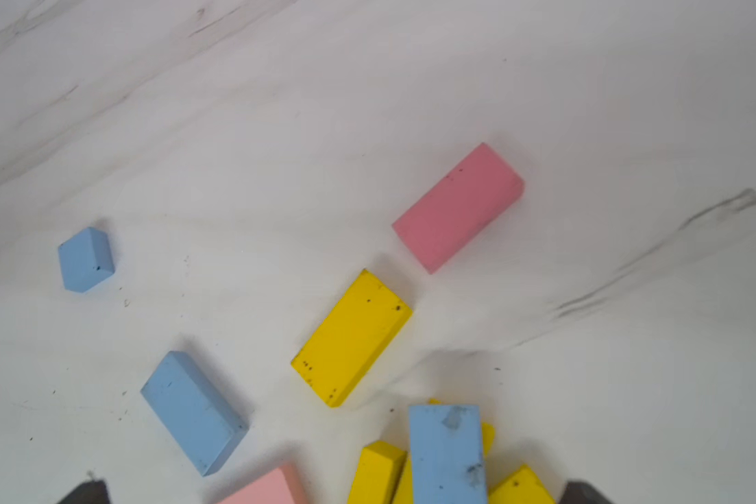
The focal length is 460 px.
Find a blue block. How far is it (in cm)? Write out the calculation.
Pixel: (448, 492)
Edges: (413, 496), (487, 492)
Apparent size = √((487 - 413)² + (496 - 492)²) = 74 px
Real size ≈ 2.9 cm
Depth = focal length × real size / apparent size = 460 × 2.9 / 74 = 18.0 cm
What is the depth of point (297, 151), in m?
0.283
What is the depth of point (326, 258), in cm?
26.0
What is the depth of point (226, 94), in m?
0.314
